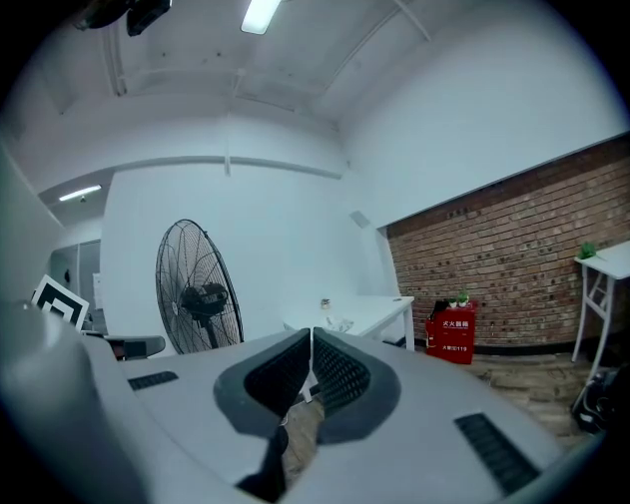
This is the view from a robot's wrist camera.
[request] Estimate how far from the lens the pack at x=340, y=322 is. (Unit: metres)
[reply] 0.714 metres.
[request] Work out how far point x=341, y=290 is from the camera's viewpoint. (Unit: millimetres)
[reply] 1363 millimetres.
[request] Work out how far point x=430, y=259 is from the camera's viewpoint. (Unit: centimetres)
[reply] 123.4 centimetres.
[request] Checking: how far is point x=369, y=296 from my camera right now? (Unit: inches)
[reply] 50.4 inches.
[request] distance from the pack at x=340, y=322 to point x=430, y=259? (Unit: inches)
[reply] 44.8 inches.
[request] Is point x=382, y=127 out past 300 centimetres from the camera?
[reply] No.
